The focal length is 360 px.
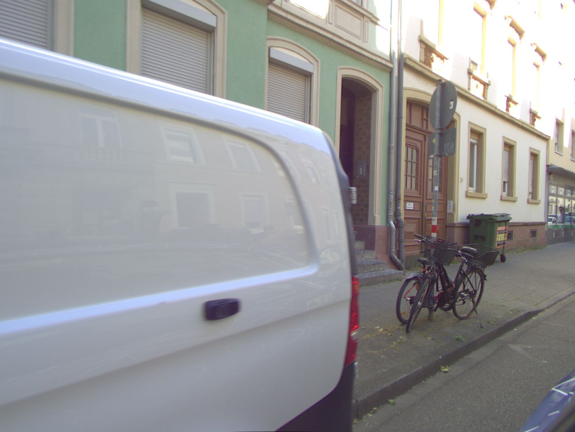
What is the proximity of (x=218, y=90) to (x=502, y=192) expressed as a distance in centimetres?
1344

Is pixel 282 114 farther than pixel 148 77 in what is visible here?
Yes

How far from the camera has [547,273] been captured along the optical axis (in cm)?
886

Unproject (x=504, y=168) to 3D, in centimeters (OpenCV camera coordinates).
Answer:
(735, -155, 1237)

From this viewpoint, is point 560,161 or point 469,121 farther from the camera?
point 560,161

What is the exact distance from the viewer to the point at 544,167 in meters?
15.3

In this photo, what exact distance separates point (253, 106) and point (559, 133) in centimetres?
2080

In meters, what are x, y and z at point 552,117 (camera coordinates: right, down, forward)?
(11.51, -4.12, 15.88)

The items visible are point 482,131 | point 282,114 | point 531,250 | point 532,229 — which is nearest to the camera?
point 282,114

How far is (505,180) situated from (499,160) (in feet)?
3.17

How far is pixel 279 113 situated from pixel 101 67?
0.70 metres

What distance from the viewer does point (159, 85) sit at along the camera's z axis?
1146 millimetres

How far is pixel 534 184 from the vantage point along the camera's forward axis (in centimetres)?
1511

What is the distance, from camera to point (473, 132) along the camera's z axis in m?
11.0

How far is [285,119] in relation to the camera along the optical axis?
64.1 inches

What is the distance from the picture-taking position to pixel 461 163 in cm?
1017

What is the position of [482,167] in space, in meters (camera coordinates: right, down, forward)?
(6.13, -1.47, 11.44)

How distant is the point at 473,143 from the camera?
38.1 ft

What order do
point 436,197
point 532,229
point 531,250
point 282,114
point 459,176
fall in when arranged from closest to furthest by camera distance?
point 282,114, point 436,197, point 459,176, point 531,250, point 532,229

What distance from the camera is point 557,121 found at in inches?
640

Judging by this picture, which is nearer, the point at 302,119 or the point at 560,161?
the point at 302,119

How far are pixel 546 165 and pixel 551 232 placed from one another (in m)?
3.03

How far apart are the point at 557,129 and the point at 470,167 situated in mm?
9176
